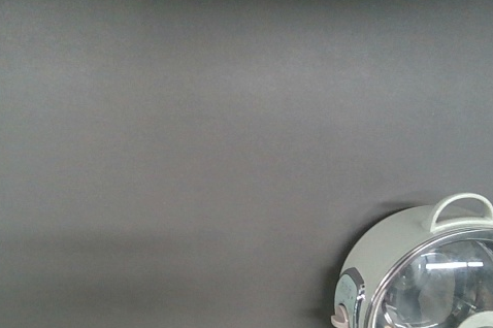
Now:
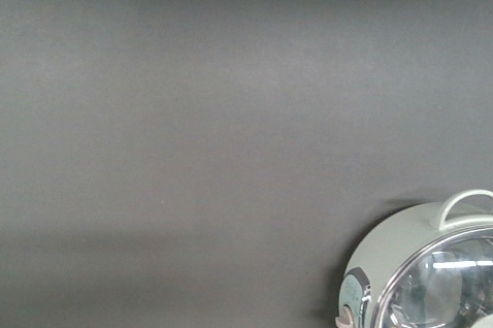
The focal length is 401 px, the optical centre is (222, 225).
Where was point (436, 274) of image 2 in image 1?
[428, 275]
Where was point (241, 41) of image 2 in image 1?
[242, 49]
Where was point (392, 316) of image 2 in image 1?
[386, 315]
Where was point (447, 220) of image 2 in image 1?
[438, 222]
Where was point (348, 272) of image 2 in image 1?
[343, 272]
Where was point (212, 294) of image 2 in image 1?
[212, 293]
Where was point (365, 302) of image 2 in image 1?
[359, 301]
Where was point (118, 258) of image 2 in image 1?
[120, 257]
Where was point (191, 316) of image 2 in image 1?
[191, 314]
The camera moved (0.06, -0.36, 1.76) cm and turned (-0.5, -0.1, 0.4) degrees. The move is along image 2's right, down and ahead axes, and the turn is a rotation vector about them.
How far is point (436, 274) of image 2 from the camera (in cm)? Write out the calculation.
Same point in image 1: (428, 275)
Lens distortion: small
Corrected for the turn = (428, 275) rotated by (0.5, 0.1, -0.4) degrees = (429, 270)
Disparity in x = 429 − 436 = -7 px, too small to triangulate
Depth by eye ≈ 51.5 cm
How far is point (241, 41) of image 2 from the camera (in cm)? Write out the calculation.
Same point in image 1: (242, 49)
Lens distortion: small
Corrected for the turn = (242, 49) rotated by (0.5, 0.1, -0.4) degrees = (242, 45)
Disparity in y = 45 − 41 = 4 px, too small to triangulate
Depth by eye ≈ 49.4 cm
